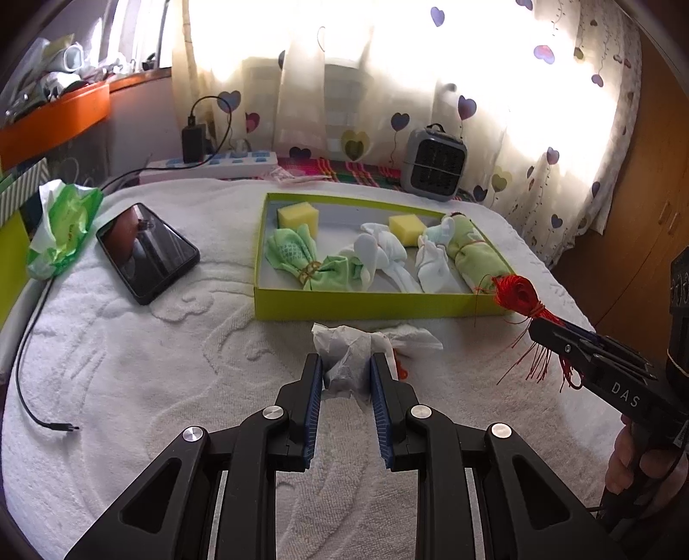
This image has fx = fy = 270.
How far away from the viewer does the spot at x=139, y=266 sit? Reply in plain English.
From the viewpoint of this photo, the spot at x=139, y=266 is 19.3 cm away.

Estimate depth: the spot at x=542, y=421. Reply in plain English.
The spot at x=542, y=421 sits 17.1 cm from the camera.

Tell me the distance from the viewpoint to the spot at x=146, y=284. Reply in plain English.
Looking through the camera, the spot at x=146, y=284 is about 18.3 cm away.

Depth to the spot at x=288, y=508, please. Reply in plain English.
By my estimate, the spot at x=288, y=508 is 11.0 cm from the camera.

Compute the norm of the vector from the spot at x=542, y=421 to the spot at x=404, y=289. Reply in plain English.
In the real scene, the spot at x=542, y=421 and the spot at x=404, y=289 are separated by 18.8 cm, point to point.

